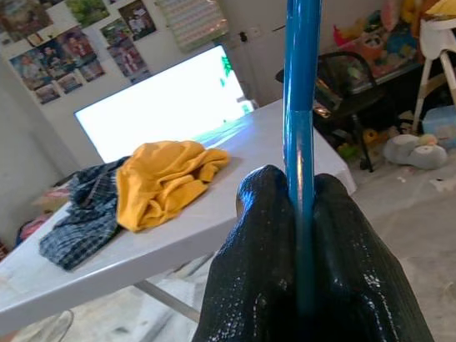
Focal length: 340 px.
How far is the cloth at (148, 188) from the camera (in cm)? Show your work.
Actual size ≈ 20.6 cm
Edge pixels: (117, 215), (200, 145)
Size in the image = √((200 - 117)² + (215 - 145)²) = 109 px
Distance = focal length · actual size / size in the image = 340 · 20.6 / 109 = 64.3 cm
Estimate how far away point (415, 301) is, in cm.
6.4
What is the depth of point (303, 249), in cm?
7.3
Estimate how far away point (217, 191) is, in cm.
58.8
